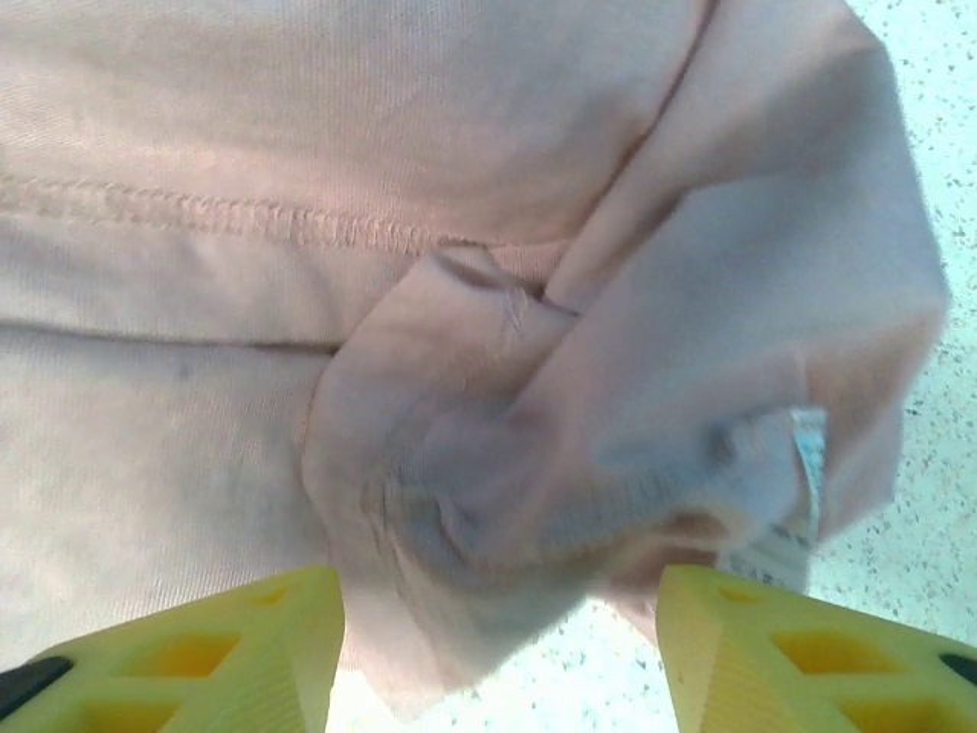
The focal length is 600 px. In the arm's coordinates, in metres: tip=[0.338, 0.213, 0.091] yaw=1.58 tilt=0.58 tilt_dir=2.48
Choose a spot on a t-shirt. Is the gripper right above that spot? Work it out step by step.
T-shirt: pixel (504, 458)
Going straight down, the gripper lands at: (487, 583)
Offset right in the picture ≈ 0.007 m
Offset up in the picture ≈ 0.019 m
Picture right, in the arm's axes = (cos(yaw), sin(yaw)) = (cos(1.58), sin(1.58)) = (-0.009, 1.000)
Picture up, in the arm's axes = (-sin(yaw), cos(yaw)) = (-1.000, -0.009)
Move = offset right × picture right + offset up × picture up = 0.007 × (-0.009, 1.000) + 0.019 × (-1.000, -0.009) = (-0.019, 0.007) m
New position = tip + move = (0.338, 0.213) + (-0.019, 0.007) = (0.319, 0.220) m
Distance to move = √((-0.019)² + 0.007²) = 0.02025 m
Lined up (within 0.02 m)? 0.02025 ≥ 0.02, so no
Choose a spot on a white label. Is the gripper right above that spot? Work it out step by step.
White label: pixel (809, 442)
Going straight down, the gripper lands at: (487, 583)
Offset right in the picture ≈ 0.058 m
Offset up in the picture ≈ 0.021 m
Picture right, in the arm's axes = (cos(yaw), sin(yaw)) = (cos(1.58), sin(1.58)) = (-0.009, 1.000)
Picture up, in the arm's axes = (-sin(yaw), cos(yaw)) = (-1.000, -0.009)
Move = offset right × picture right + offset up × picture up = 0.058 × (-0.009, 1.000) + 0.021 × (-1.000, -0.009) = (-0.022, 0.058) m
New position = tip + move = (0.338, 0.213) + (-0.022, 0.058) = (0.316, 0.271) m
Distance to move = √((-0.022)² + 0.058²) = 0.062 m
Lined up (within 0.02 m)? 0.062 ≥ 0.02, so no
